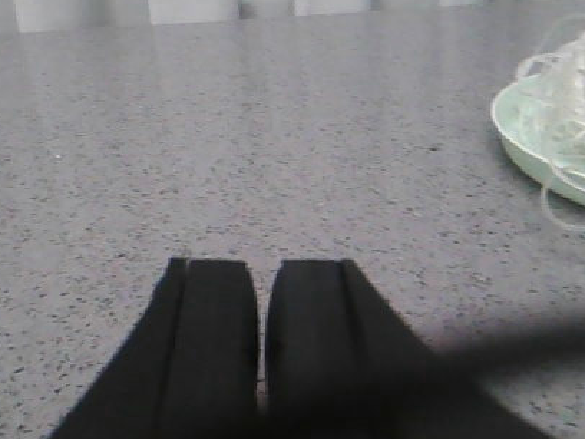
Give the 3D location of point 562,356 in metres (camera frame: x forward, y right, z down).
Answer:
(0.238, 0.087, 0.044)

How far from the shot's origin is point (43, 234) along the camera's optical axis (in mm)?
326

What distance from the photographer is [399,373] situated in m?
0.082

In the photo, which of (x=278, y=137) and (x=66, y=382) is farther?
(x=278, y=137)

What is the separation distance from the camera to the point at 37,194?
364mm

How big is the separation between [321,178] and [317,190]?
0.043 feet

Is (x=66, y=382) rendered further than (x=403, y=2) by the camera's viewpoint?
No

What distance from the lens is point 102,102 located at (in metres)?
0.491

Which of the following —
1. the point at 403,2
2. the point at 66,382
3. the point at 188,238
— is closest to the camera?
the point at 66,382

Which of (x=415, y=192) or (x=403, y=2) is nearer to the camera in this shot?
(x=415, y=192)

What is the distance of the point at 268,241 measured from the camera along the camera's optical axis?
1.021 feet

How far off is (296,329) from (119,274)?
0.688ft

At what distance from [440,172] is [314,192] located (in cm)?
6.6

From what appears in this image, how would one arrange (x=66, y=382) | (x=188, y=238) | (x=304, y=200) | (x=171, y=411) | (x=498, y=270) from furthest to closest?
1. (x=304, y=200)
2. (x=188, y=238)
3. (x=498, y=270)
4. (x=66, y=382)
5. (x=171, y=411)

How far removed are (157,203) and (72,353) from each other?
0.373ft

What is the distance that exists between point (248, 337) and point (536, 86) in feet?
1.088

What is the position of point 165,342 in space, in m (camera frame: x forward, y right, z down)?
(0.088, -0.016, 0.015)

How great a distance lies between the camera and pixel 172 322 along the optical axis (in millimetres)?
94

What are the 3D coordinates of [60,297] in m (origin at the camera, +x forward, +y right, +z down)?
(0.281, -0.092, 0.031)

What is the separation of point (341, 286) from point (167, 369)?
1.32 inches

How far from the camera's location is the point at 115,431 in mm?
72

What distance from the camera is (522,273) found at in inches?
11.04

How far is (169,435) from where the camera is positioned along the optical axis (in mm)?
74
